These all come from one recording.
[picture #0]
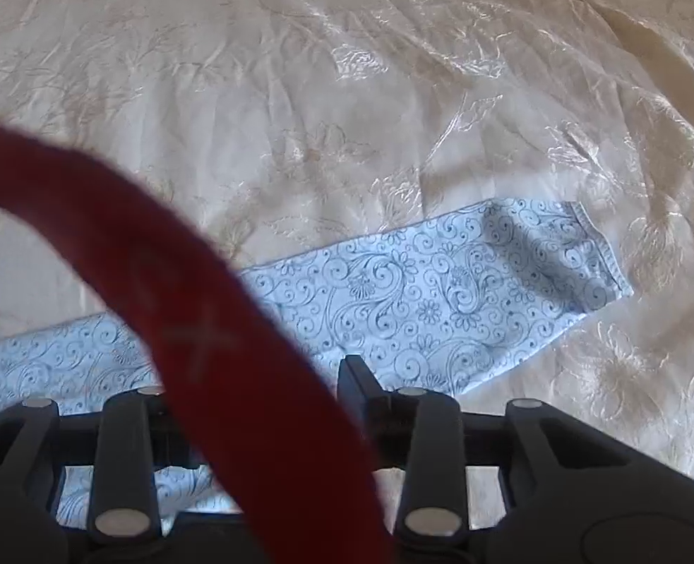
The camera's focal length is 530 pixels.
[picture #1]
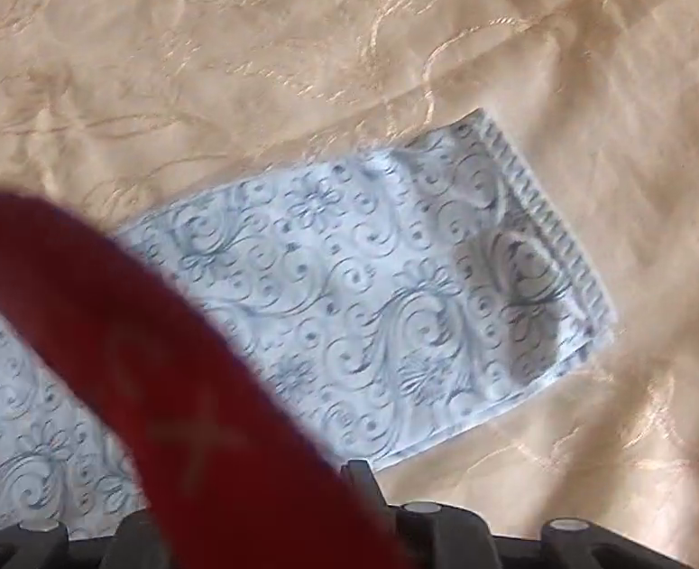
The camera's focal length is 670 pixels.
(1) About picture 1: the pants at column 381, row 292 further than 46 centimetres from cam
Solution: nope
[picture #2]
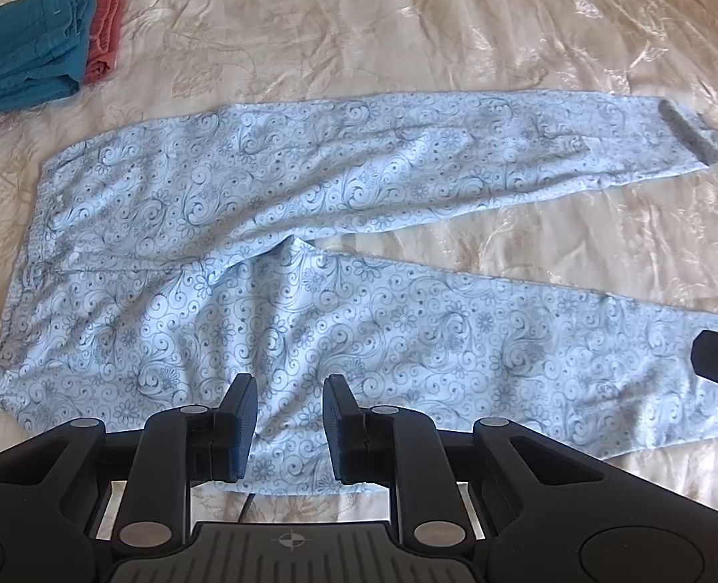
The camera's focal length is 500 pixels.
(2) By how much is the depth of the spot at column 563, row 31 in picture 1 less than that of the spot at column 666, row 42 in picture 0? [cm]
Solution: 18 centimetres
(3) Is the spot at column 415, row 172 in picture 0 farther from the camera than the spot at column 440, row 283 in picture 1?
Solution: yep
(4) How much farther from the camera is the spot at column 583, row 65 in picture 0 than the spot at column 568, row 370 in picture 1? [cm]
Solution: 21 centimetres
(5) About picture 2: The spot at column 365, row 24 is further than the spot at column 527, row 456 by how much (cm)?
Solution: 44 centimetres
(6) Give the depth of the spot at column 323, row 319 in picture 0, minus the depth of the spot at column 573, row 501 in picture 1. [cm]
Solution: 12 centimetres
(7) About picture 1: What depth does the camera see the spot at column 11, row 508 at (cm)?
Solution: 20 centimetres
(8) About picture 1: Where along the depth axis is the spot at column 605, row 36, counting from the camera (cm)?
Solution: 25 centimetres
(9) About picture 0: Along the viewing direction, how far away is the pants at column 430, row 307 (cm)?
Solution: 32 centimetres
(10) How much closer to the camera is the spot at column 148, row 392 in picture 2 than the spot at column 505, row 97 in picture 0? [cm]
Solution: 6 centimetres
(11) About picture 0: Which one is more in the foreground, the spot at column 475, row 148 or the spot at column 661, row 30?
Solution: the spot at column 475, row 148
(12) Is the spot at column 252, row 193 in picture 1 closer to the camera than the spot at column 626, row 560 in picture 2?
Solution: nope
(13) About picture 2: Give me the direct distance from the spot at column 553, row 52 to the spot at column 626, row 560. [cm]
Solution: 61 centimetres
